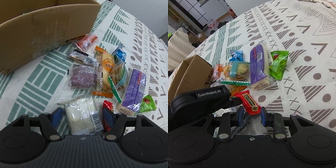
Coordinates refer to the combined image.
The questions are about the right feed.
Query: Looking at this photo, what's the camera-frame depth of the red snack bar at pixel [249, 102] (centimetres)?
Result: 16.9 centimetres
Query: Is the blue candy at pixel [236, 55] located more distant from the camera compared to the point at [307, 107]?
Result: Yes
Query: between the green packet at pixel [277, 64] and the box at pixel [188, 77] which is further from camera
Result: The box
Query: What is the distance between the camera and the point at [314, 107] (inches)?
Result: 5.2 inches
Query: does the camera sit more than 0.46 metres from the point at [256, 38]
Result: No
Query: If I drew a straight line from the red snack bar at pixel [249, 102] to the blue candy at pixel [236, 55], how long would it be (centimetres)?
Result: 14.3 centimetres
